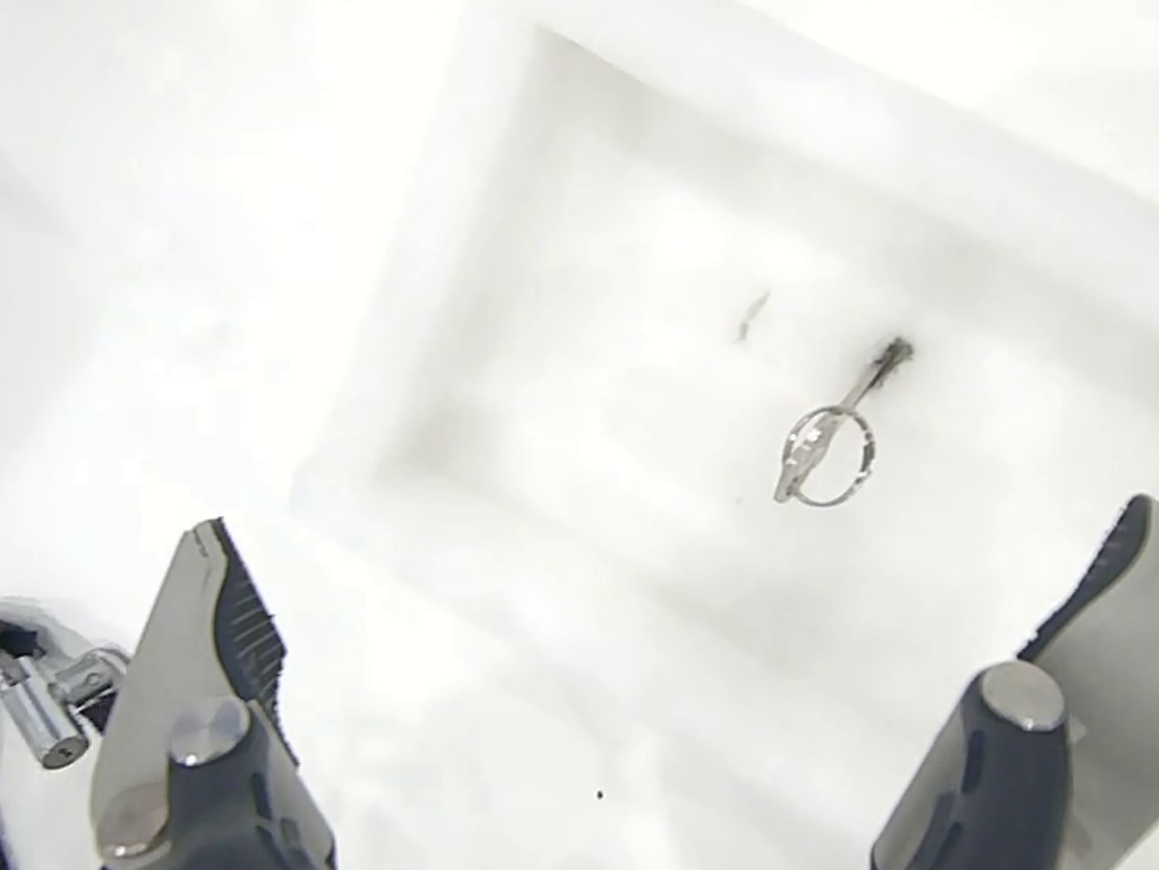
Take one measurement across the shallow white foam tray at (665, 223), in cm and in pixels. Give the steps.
Physical size ≈ 20.1 cm
Edge pixels: (754, 781), (1058, 160)
Size in the image = sqrt((1058 - 754)^2 + (781 - 160)^2) = 691 px
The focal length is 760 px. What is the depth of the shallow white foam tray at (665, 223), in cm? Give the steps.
Depth = focal length * physical size / size in the image = 760 * 20.1 / 691 = 22.1 cm
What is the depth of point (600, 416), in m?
0.221
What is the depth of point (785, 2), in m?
0.180
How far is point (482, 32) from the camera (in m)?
0.203
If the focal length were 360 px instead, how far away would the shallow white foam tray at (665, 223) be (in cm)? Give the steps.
Depth = focal length * physical size / size in the image = 360 * 20.1 / 691 = 10.5 cm
